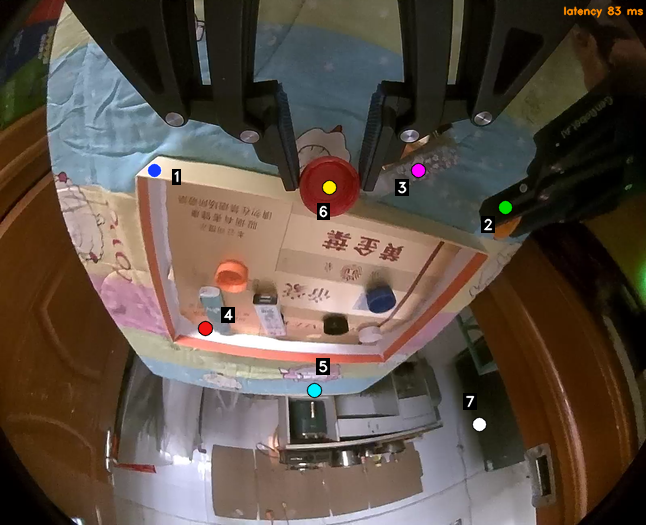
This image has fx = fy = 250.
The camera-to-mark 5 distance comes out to 512 mm.
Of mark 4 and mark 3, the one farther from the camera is mark 4.
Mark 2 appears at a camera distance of 116 mm.
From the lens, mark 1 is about 127 mm away.
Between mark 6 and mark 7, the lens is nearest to mark 6.
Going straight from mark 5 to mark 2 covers 546 mm.
